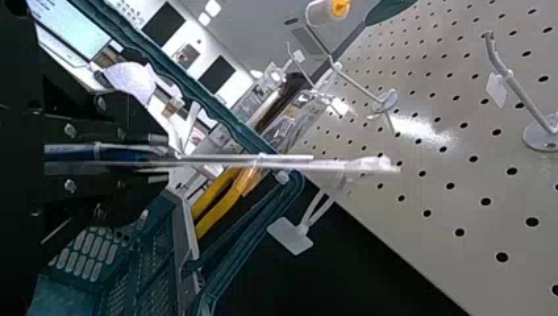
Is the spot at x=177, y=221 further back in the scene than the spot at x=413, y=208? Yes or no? yes
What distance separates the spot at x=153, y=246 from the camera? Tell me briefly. Somewhere near 30.9 cm.
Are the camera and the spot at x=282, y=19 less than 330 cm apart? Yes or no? no
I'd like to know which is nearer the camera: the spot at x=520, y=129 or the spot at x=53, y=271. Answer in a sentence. That's the spot at x=520, y=129.
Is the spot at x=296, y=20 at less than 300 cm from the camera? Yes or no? no
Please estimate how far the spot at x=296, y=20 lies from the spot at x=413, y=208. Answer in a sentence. I'd say 444.0 cm.
